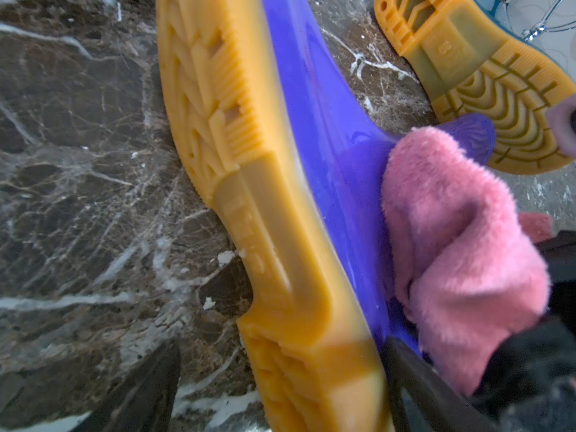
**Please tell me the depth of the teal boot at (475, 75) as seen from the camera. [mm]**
Its depth is about 233 millimetres.

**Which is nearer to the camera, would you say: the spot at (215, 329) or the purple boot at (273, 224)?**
Going with the purple boot at (273, 224).

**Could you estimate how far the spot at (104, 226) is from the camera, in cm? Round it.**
Depth: 11 centimetres.

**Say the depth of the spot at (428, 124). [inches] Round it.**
Its depth is about 10 inches.

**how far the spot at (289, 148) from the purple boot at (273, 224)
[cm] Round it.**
It comes to 2 centimetres.

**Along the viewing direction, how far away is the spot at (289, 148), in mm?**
71 millimetres or so.

